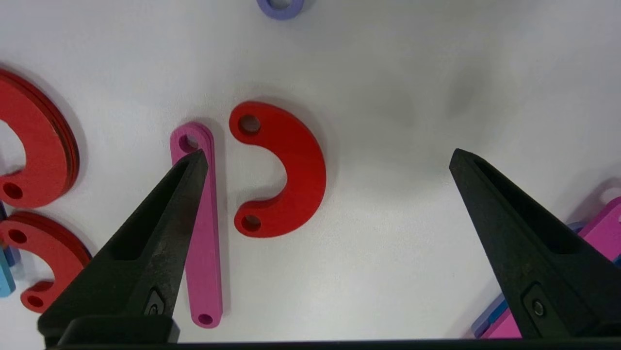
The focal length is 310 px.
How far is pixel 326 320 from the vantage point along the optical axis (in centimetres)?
19.0

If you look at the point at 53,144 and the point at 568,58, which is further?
the point at 53,144

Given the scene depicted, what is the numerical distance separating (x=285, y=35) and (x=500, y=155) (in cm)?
10.8

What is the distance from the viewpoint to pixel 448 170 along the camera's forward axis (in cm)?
14.5

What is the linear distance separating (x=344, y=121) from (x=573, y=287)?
0.317 feet

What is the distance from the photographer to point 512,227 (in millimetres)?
83

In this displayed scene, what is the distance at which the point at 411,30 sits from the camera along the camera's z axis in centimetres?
12.3

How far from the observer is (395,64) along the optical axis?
129 mm

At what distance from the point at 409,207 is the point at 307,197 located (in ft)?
0.167

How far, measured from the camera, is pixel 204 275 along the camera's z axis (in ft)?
0.571

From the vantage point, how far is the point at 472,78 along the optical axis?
0.129 meters

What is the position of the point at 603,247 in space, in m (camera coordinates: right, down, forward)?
(0.135, 0.034, 0.142)

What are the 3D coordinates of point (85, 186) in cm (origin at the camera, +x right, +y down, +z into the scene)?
(-11.7, 0.7, 16.4)

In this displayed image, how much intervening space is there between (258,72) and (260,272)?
10.9 centimetres

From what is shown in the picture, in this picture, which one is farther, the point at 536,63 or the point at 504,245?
the point at 536,63

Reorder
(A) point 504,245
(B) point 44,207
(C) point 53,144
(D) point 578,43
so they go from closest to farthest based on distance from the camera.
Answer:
(A) point 504,245
(D) point 578,43
(C) point 53,144
(B) point 44,207

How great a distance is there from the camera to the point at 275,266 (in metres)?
0.176
